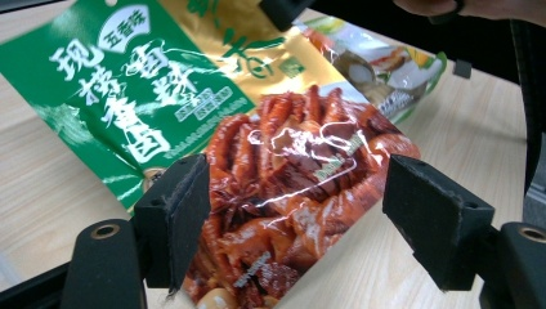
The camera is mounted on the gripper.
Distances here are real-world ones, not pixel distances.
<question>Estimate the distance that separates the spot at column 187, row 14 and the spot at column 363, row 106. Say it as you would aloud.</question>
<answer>Fourteen centimetres</answer>
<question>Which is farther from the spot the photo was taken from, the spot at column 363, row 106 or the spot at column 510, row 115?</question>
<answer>The spot at column 510, row 115</answer>
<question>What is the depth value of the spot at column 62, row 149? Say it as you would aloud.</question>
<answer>Twenty-two centimetres</answer>
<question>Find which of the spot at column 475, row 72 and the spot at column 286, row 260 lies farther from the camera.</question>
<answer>The spot at column 475, row 72</answer>
